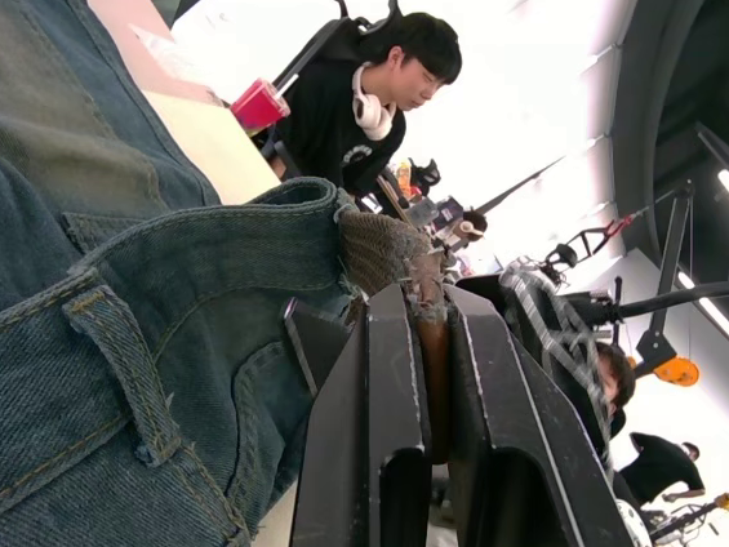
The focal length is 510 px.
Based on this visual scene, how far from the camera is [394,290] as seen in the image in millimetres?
88

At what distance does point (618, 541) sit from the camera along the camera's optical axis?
5.4 centimetres

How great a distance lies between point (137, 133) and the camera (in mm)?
350

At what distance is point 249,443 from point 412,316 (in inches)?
5.86

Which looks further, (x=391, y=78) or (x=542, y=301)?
(x=391, y=78)

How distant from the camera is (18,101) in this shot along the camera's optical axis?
0.248 meters

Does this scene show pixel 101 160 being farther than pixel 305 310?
Yes

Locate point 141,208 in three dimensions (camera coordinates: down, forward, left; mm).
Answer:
(-37, 287, 124)

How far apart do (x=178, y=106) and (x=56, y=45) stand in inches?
6.09

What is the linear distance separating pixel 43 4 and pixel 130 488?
33.8cm

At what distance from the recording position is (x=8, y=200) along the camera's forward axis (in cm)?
18.1

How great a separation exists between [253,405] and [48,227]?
0.350 feet

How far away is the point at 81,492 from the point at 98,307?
48mm

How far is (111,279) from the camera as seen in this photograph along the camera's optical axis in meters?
0.143

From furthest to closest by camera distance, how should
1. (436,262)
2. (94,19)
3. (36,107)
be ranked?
(94,19), (36,107), (436,262)

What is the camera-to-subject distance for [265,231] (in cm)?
14.2

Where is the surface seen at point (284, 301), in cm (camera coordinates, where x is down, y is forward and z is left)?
(0.8, 15.8, 2.4)

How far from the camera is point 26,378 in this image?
12.6cm

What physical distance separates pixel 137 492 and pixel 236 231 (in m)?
0.079

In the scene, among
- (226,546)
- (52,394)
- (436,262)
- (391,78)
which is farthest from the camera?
(391,78)

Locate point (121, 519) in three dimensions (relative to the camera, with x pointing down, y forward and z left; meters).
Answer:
(0.066, 0.139, 0.065)

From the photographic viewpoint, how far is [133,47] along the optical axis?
1.514 ft

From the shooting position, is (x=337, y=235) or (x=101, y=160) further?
(x=101, y=160)
